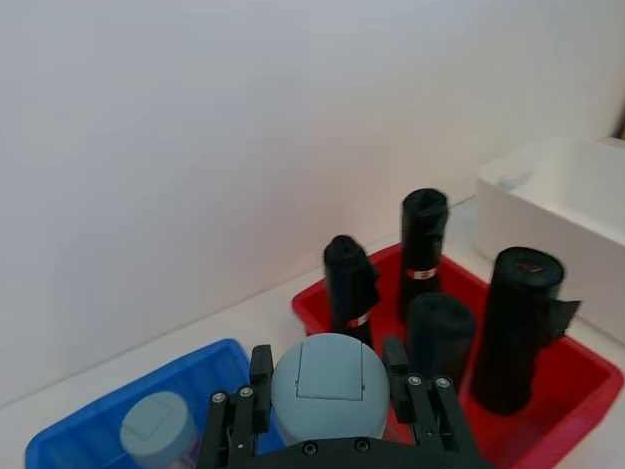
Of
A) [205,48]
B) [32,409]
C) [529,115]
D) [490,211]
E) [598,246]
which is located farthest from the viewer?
[529,115]

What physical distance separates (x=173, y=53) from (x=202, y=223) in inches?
6.66

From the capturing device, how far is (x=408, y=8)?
1.407 feet

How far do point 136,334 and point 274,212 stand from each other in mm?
209

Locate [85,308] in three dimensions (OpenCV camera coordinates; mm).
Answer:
(-230, 75, 397)

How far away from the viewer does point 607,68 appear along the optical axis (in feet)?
2.279

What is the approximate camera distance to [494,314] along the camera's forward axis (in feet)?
0.985

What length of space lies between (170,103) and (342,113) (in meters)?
0.191

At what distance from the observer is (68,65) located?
29.6cm

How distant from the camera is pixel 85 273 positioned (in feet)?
1.247

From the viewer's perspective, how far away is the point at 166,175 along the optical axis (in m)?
0.377

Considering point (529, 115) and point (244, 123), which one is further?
point (529, 115)

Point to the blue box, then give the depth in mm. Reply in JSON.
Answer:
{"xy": [59, 447], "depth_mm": 313}

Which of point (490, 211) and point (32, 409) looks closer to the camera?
point (32, 409)

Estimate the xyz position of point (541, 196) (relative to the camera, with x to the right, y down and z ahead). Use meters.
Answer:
(0.344, -0.057, 0.588)

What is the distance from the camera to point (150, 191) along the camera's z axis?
376 mm

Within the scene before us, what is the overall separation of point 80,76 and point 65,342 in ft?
0.870

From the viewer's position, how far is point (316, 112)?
43.0cm
